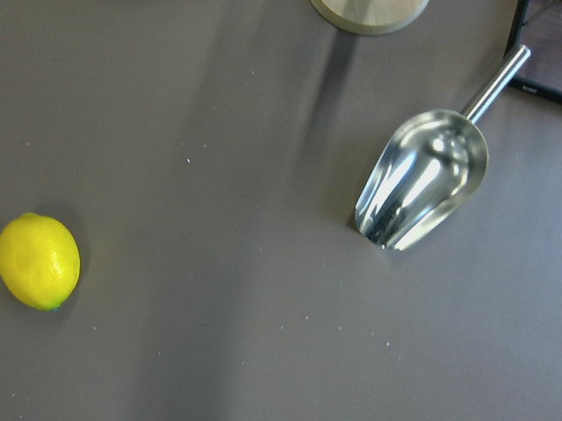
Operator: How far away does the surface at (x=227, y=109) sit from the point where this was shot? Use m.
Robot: 0.435 m
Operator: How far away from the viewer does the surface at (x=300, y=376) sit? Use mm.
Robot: 405 mm
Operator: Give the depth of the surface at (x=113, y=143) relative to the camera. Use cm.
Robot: 42.5 cm
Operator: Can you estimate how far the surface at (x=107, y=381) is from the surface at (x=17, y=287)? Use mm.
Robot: 125 mm
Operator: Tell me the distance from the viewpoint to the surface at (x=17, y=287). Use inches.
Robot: 14.1 in
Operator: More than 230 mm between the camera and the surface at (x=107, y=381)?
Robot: yep
